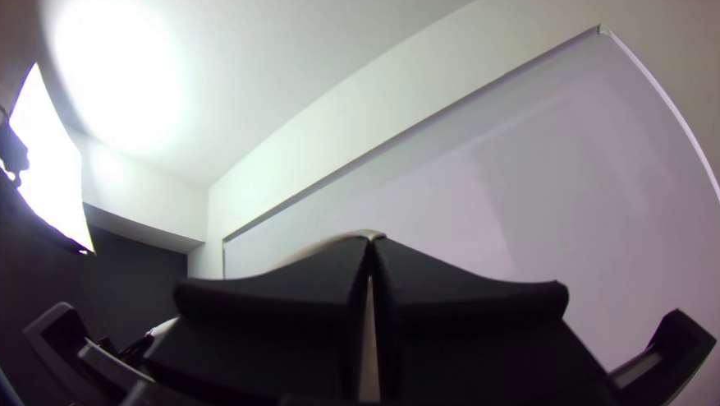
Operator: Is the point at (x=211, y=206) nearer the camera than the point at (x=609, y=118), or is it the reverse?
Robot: point at (x=609, y=118)
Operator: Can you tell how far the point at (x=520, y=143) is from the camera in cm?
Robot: 63.8
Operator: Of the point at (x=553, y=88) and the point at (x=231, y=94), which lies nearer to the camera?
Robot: point at (x=553, y=88)
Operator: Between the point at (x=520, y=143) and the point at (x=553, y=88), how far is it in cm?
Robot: 20.1
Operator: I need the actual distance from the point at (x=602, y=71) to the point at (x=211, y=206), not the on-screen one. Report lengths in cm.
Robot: 189.0
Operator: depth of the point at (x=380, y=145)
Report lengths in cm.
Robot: 89.1
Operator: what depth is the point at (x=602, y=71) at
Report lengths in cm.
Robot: 50.6
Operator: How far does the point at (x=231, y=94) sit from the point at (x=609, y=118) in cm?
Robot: 133.5
